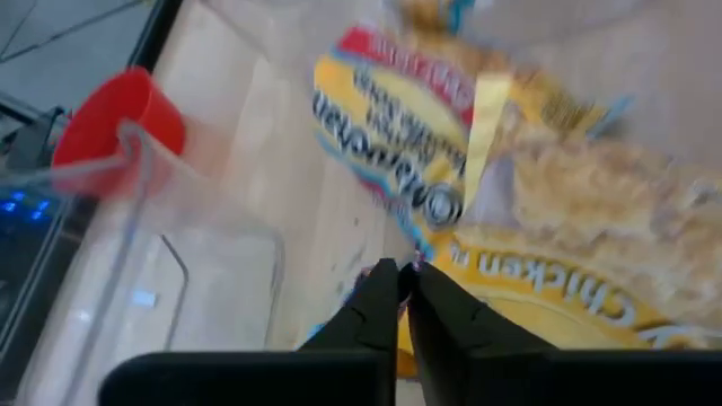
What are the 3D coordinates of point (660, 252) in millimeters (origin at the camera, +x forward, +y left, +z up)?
(102, -84, -13)

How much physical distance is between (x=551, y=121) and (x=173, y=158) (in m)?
0.30

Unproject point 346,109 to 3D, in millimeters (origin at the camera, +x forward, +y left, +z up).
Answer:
(174, 8, 46)

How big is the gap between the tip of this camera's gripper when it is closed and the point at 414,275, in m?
0.02

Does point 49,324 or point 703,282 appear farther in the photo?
point 49,324

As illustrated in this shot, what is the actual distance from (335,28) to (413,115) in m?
0.17

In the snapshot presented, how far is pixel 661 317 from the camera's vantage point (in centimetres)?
9.9

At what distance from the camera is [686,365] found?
0.114 ft

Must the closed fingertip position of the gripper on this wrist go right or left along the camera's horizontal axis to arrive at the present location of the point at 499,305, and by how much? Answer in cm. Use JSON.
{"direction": "right", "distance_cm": 3.3}

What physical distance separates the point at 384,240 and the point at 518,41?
0.479 ft

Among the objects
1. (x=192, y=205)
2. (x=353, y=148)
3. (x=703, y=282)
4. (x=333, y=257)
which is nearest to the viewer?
(x=703, y=282)

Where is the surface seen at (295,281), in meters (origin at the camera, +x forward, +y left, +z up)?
(0.220, 0.042, -0.045)

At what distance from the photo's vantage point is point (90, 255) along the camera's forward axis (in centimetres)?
30.8

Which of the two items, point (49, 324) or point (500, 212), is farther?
point (49, 324)

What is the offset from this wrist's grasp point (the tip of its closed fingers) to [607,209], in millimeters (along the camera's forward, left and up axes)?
(0, -64, 18)

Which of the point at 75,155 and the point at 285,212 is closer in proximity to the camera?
the point at 285,212

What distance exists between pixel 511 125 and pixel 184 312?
0.23 m

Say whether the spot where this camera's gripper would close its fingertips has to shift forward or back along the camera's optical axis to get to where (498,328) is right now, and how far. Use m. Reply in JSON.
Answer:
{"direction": "back", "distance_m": 0.045}

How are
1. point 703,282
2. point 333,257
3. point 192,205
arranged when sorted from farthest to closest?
point 192,205 → point 333,257 → point 703,282

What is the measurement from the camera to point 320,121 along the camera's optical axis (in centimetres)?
18.7

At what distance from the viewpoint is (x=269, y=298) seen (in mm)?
223

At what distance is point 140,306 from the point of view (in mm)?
262

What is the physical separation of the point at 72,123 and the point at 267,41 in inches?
7.63

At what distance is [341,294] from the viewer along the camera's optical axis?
20.5cm

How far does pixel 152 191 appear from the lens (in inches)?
12.21

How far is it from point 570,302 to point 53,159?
0.41 metres

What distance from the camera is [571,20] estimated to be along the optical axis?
0.21 metres
